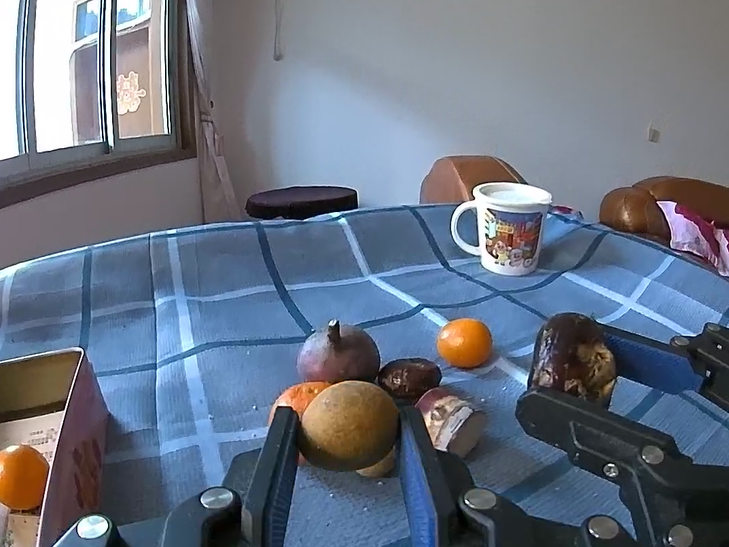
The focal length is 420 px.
(1) Compared with the tangerine @ x=465, y=342, which side edge of the frame is the stem @ x=335, y=331 closer to, left or right?
(A) right
(B) left
Solution: (B) left
(2) If a flash went off at the camera, which object would its light reach first, the round tan-brown fruit @ x=350, y=432 or the white printed mug @ x=509, y=237?
(A) the round tan-brown fruit
(B) the white printed mug
Solution: (A) the round tan-brown fruit
(3) In a re-render with exponential distance fog, which would show stronger contrast, the dark stool @ x=302, y=201 or the small dark fruit @ x=411, y=378?
(A) the small dark fruit
(B) the dark stool
Solution: (A) the small dark fruit
(4) In the camera image, the tangerine @ x=465, y=342 is absent from which side of the stem @ x=335, y=331: left or right?
(A) right
(B) left
Solution: (B) left
